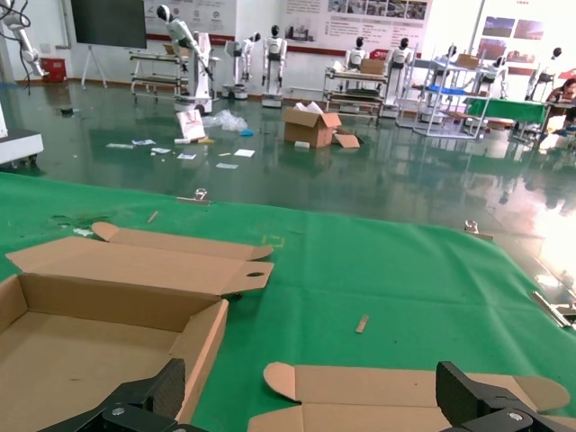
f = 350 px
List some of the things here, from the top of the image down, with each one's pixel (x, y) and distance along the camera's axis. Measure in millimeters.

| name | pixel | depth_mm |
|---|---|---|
| white humanoid robot | [274, 47] | 5353 |
| white humanoid robot | [241, 54] | 5545 |
| white humanoid robot | [354, 57] | 5338 |
| white humanoid robot | [398, 58] | 5109 |
| red box | [56, 67] | 5552 |
| white humanoid robot | [546, 72] | 4770 |
| white humanoid robot | [485, 80] | 4902 |
| white humanoid robot | [199, 96] | 5016 |
| clear plastic bag | [225, 119] | 4682 |
| small cardboard scrap | [191, 123] | 3892 |
| flattened cardboard box | [317, 130] | 4056 |
| white humanoid robot | [15, 145] | 2502 |
| open cardboard box | [83, 319] | 407 |
| flattened cardboard box | [332, 399] | 344 |

